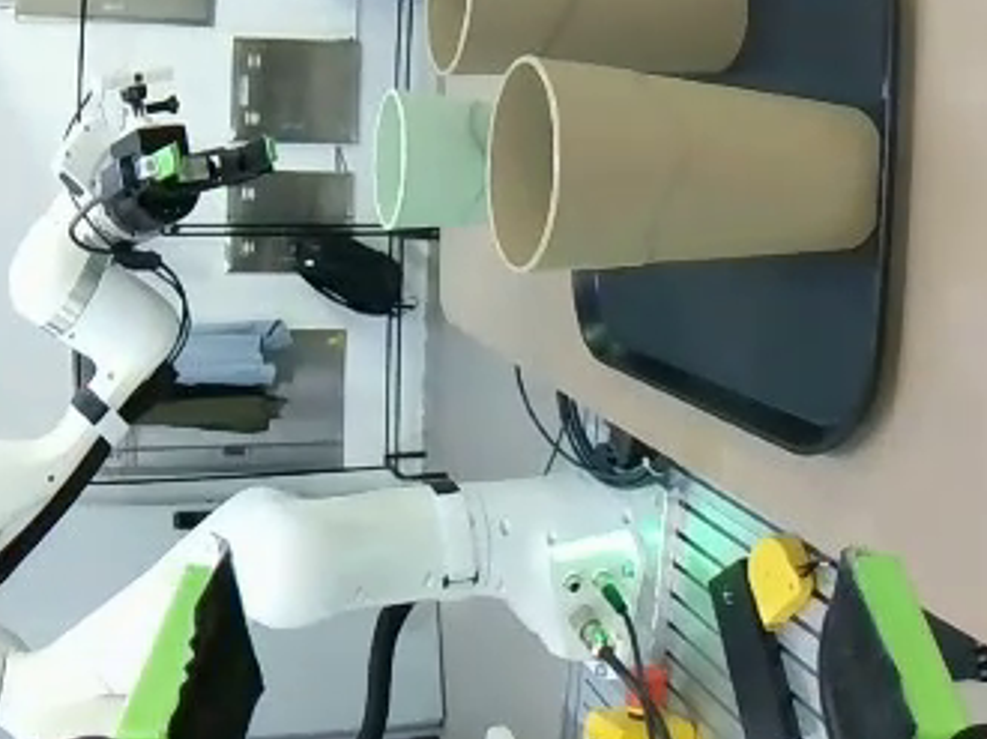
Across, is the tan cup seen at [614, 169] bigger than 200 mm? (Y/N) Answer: N
